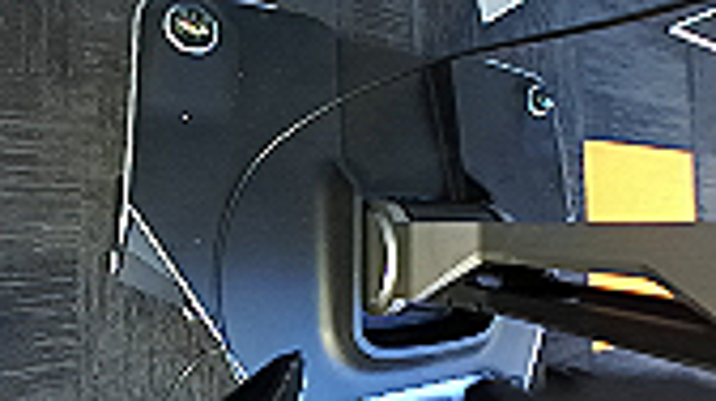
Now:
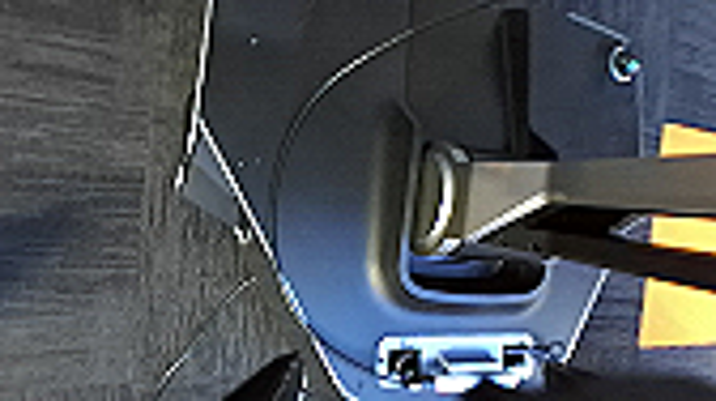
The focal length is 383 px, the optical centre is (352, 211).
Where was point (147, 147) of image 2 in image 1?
[78, 223]
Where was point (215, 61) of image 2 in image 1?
[142, 142]
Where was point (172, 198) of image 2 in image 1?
[110, 278]
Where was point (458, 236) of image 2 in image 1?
[405, 296]
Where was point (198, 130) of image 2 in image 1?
[129, 215]
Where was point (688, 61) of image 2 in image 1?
[596, 82]
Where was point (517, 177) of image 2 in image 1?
[453, 237]
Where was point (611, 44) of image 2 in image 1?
[527, 84]
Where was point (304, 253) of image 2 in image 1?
[255, 329]
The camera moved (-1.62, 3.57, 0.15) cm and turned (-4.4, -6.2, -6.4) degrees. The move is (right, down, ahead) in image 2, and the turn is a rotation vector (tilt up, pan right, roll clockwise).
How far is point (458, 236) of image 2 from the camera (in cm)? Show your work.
In image 1: (405, 296)
Lens distortion: small
Without the rotation = (405, 296) rotated by (4.4, 6.2, 6.4) degrees = (439, 275)
Disparity in y = 275 - 236 = 39 px
Pixels from centre = 275 - 211 = 64 px
Depth = (focal length × move down - pixels from centre × move ahead) / disparity = (383 × 3.57 - 64 × 0.15) / 39 = (1367.31 - 9.6) / 39 = 1357.71 / 39 = 34.8 cm
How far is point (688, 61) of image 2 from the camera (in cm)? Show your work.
In image 1: (596, 82)
Lens distortion: small
Without the rotation = (596, 82) rotated by (4.4, 6.2, 6.4) degrees = (684, 70)
Disparity in y = 70 - 61 = 9 px, too small to triangulate
Depth ≈ 106.4 cm
